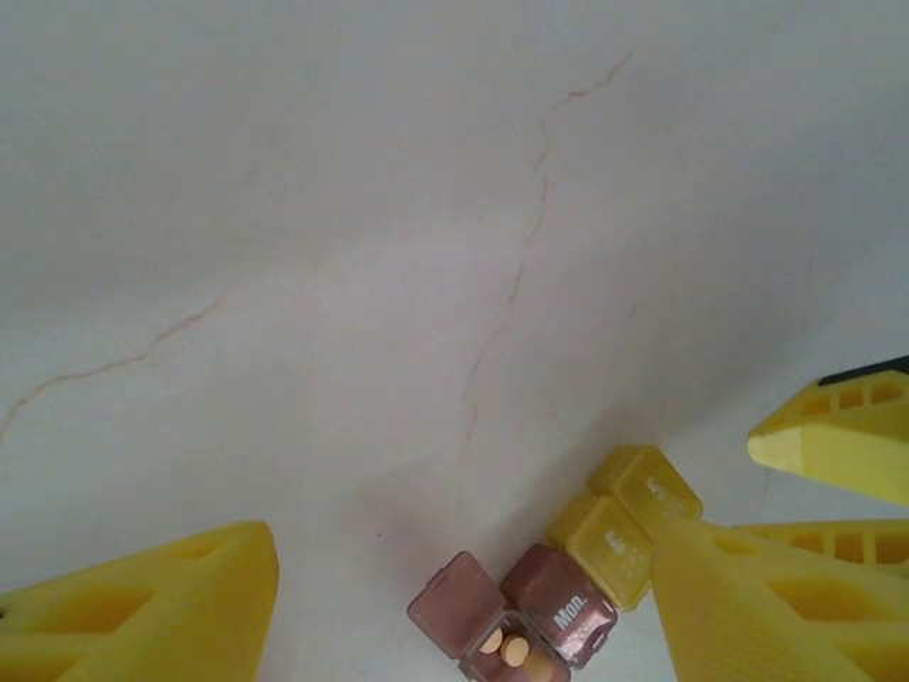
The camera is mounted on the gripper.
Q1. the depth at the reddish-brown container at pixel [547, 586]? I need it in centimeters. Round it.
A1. 21 cm

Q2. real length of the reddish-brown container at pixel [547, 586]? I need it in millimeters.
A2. 44 mm

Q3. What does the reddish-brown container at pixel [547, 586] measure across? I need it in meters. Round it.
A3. 0.03 m

